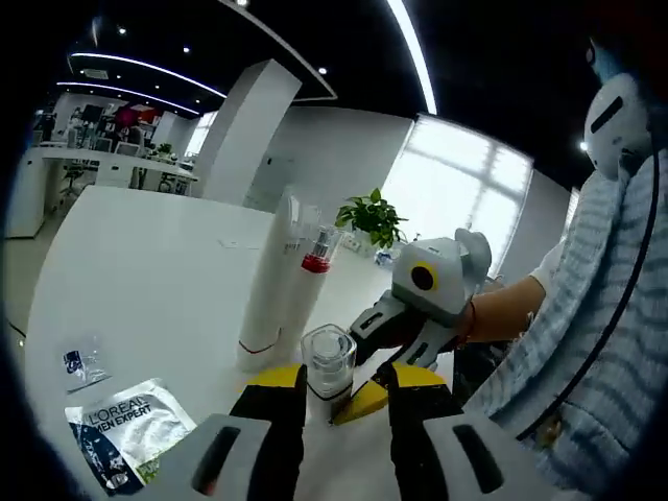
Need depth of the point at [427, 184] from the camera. 2.39 metres
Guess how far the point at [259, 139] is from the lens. 2.28 metres
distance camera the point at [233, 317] 0.27 metres
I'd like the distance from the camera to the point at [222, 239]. 0.52 metres
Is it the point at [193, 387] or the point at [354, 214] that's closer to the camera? the point at [193, 387]
